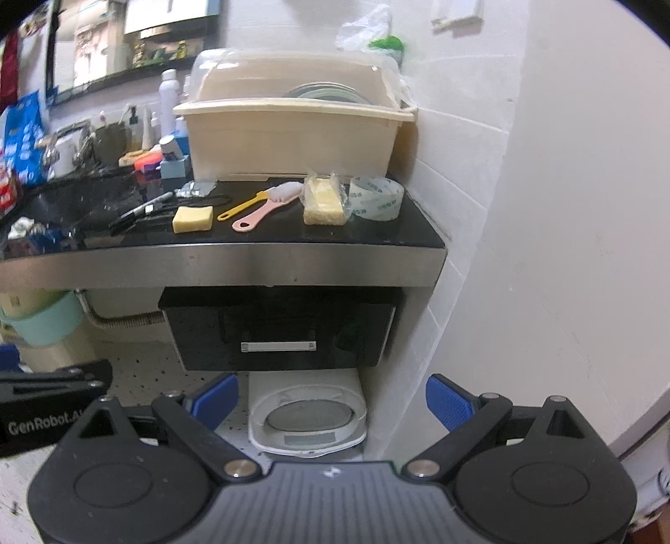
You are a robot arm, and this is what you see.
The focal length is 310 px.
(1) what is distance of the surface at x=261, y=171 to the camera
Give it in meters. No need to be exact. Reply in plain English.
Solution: The surface at x=261, y=171 lies at roughly 0.52 m from the camera.
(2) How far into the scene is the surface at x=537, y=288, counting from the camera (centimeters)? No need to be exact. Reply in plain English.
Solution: The surface at x=537, y=288 is at a depth of 25 cm.
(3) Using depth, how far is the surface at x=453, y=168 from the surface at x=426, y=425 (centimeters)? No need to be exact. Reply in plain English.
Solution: The actual distance between the surface at x=453, y=168 and the surface at x=426, y=425 is close to 41 cm.
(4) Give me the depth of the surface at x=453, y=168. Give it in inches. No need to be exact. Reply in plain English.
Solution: The camera sees the surface at x=453, y=168 at a depth of 15 in.
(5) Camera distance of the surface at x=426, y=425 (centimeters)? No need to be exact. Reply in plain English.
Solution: Seen from the camera, the surface at x=426, y=425 lies at a depth of 49 cm.
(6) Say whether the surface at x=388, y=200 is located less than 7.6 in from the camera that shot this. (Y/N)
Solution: N
